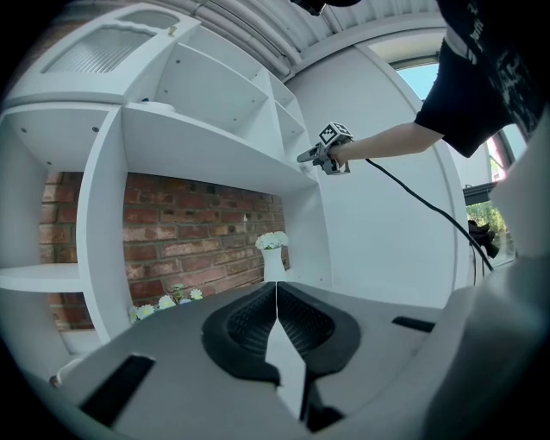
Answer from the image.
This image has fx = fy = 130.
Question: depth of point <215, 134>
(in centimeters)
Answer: Estimated at 22.1 centimeters.

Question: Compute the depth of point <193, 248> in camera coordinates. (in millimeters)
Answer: Its depth is about 424 millimeters.

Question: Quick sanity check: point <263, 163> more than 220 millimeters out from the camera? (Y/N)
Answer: Y

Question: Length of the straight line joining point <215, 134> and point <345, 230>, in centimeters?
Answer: About 84.2 centimeters, straight-line.

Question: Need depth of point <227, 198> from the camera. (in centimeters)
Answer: Somewhere near 56.6 centimeters.

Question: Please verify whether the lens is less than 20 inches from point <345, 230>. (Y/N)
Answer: N

